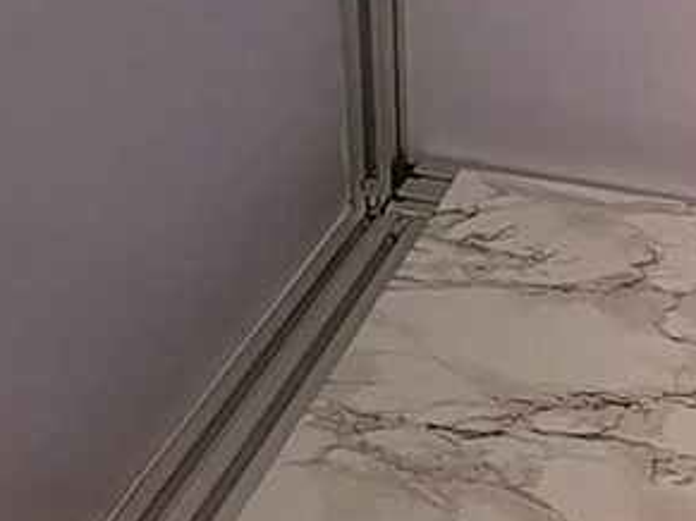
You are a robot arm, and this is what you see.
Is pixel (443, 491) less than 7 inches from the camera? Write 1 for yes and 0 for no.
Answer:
0
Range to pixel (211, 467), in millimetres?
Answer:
324 millimetres.
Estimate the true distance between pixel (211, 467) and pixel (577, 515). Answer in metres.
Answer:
0.146 metres.
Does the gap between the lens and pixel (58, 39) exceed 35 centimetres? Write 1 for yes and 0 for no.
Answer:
0
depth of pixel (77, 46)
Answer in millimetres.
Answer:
268 millimetres.
